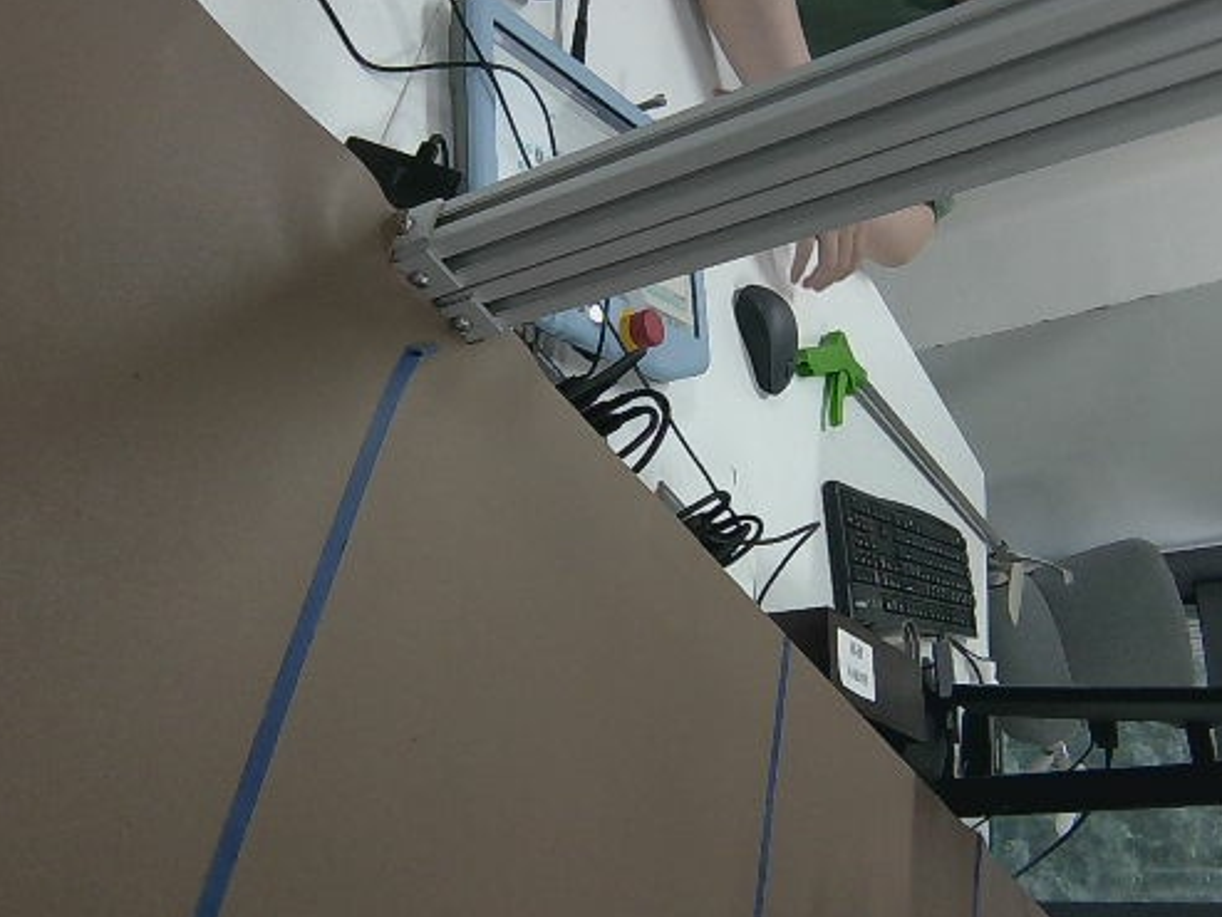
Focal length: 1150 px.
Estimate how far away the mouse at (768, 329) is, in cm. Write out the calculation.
Actual size ≈ 10.1 cm
Edges: (754, 285), (786, 384)
Size in pixels = √((786 - 754)² + (384 - 285)²) = 104 px
Depth = focal length × actual size / size in pixels = 1150 × 10.1 / 104 = 111.7 cm
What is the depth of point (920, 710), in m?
1.12
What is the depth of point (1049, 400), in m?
2.44
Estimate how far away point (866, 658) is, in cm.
102.4
